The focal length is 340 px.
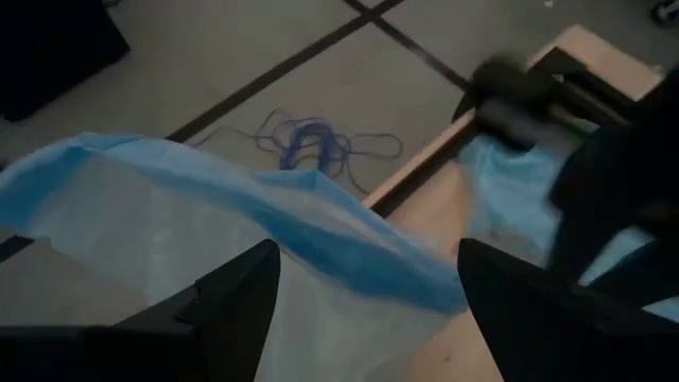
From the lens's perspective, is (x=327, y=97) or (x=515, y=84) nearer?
(x=515, y=84)

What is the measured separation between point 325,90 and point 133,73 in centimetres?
89.5

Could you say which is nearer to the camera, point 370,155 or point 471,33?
point 370,155

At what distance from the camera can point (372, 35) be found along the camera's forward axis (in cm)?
173.1

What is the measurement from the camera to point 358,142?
1.454m

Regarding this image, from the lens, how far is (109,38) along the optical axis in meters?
1.486

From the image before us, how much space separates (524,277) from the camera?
7.7 centimetres

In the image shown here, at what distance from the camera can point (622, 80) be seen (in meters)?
0.536

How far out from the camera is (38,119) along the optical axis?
1.449 m

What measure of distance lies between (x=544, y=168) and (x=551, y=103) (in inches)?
4.54

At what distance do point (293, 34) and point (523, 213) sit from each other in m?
1.596

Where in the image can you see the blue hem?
(350, 239)

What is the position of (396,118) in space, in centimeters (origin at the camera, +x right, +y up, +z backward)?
(24.1, 33.2, -151.4)

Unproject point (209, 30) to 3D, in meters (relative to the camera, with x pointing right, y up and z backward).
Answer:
(-0.662, 0.819, -1.708)

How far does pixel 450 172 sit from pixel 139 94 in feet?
5.094

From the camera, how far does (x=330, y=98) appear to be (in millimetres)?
1553

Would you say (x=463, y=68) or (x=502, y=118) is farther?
(x=463, y=68)

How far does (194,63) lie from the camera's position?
1.617 metres
